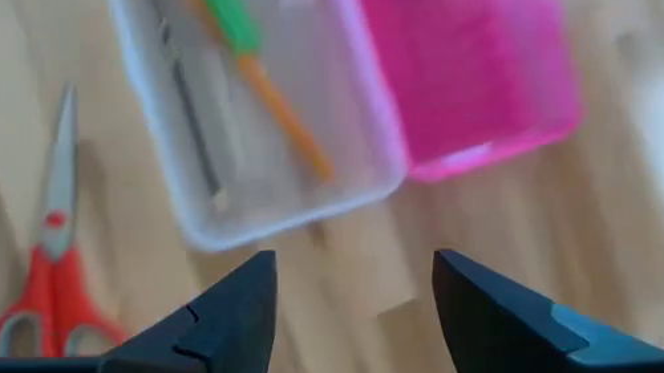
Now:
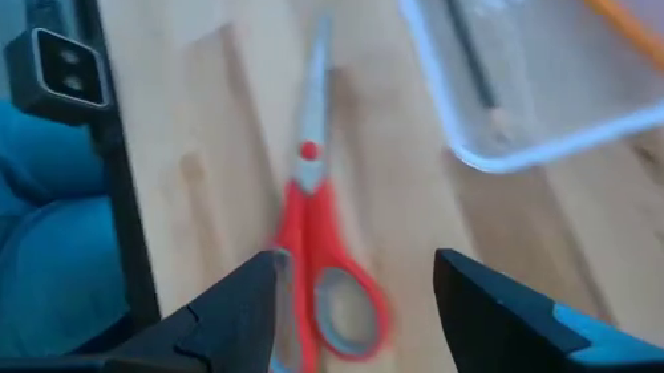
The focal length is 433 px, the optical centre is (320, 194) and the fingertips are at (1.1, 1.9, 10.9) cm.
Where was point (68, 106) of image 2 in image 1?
out of view
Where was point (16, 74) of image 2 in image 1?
out of view
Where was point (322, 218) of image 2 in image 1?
[69, 282]
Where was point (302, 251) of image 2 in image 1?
[50, 313]
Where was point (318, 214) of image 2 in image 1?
[65, 279]
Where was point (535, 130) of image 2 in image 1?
[246, 215]
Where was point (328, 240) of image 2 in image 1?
[77, 302]
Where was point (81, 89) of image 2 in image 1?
out of view
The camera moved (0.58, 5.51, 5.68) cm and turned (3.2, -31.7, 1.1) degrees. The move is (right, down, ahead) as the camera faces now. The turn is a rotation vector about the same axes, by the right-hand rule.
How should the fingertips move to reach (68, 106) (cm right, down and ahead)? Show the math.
In image 1: out of view, so can't triangulate
Estimated depth ~ 25.1 cm
Right of the camera ~ -14.8 cm
Down from the camera ~ -5.1 cm
Offset = (right, down, depth) - fingertips = (-14.8, -5.1, 25.1) - (1.1, 1.9, 10.9) = (-15.9, -7.0, 14.2) cm
Is that point where the fingertips would close? no
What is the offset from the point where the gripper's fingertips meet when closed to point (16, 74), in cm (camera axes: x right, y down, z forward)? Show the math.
In image 1: out of view, so can't triangulate
Estimated depth ~ 24.3 cm
Right of the camera ~ -17.3 cm
Down from the camera ~ -6.8 cm
Offset = (right, down, depth) - fingertips = (-17.3, -6.8, 24.3) - (1.1, 1.9, 10.9) = (-18.4, -8.7, 13.4) cm
Is that point where the fingertips would close? no
